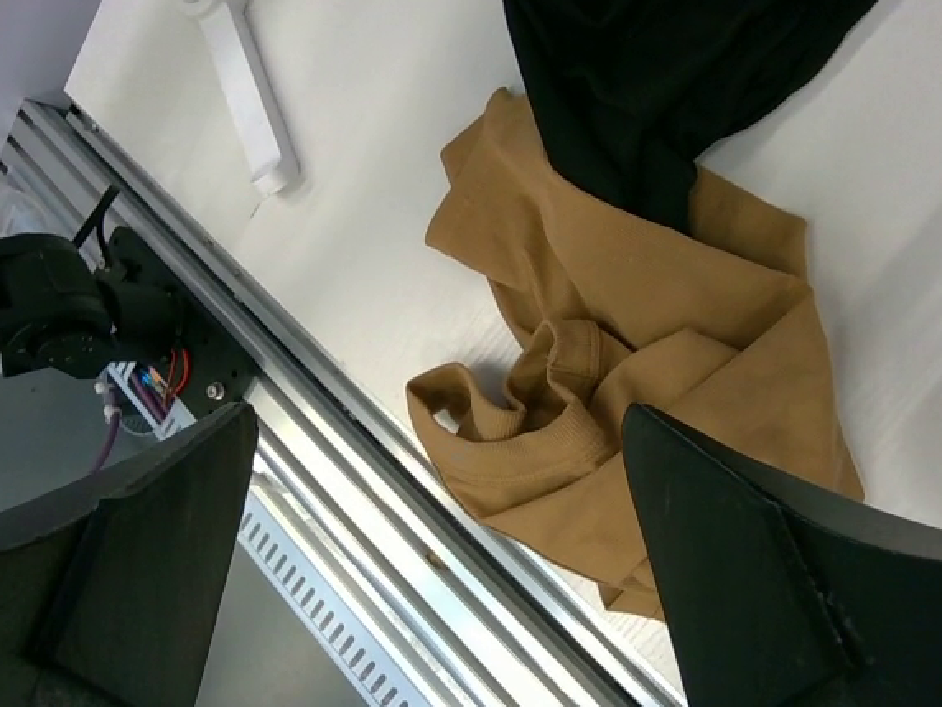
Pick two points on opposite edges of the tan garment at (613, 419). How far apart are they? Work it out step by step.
Real size ≈ 21.5 cm
Endpoints: (557, 562), (712, 173)
Apparent size = √((712 − 557)² + (562 − 173)²) = 419 px
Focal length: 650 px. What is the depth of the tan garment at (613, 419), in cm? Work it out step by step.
Distance = focal length × real size / apparent size = 650 × 21.5 / 419 = 33.4 cm
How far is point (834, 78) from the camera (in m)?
0.317
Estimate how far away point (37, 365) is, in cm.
41.4
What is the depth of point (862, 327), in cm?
31.0
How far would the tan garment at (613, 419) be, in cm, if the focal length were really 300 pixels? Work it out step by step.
Distance = focal length × real size / apparent size = 300 × 21.5 / 419 = 15.4 cm
